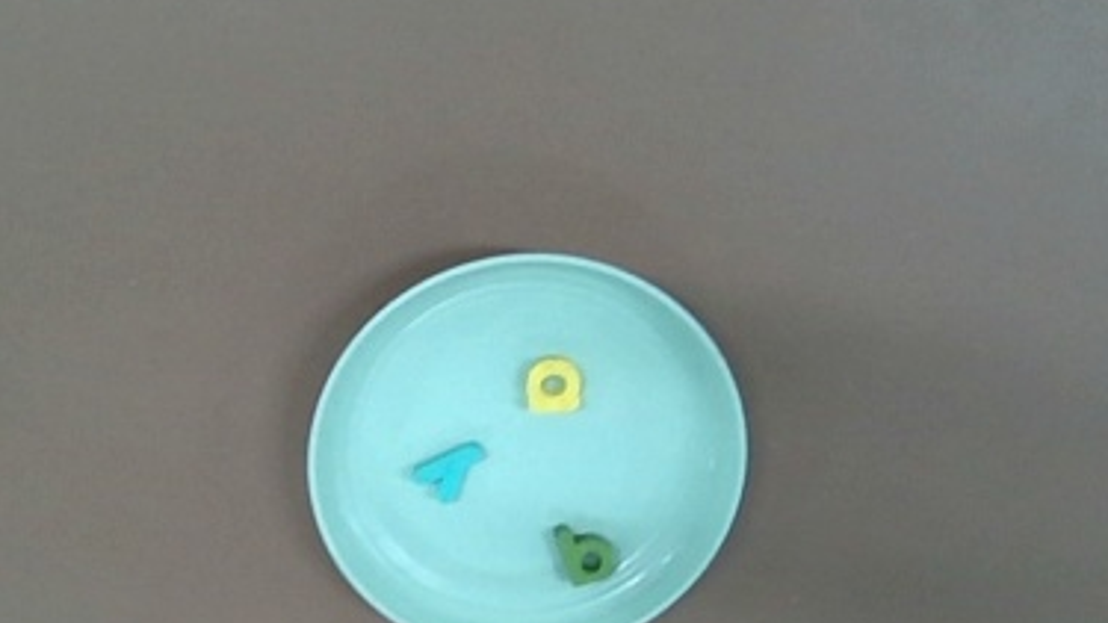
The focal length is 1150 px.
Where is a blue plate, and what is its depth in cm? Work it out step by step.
Position in the image: (444, 482)
Endpoints: (308, 456), (746, 456)
Size in pixels = 746 - 308 = 438 px
Actual size ≈ 19.8 cm
Depth = focal length × actual size / size in pixels = 1150 × 19.8 / 438 = 52.0 cm
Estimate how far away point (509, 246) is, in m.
0.503
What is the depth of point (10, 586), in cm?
57.1
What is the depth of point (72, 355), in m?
0.523
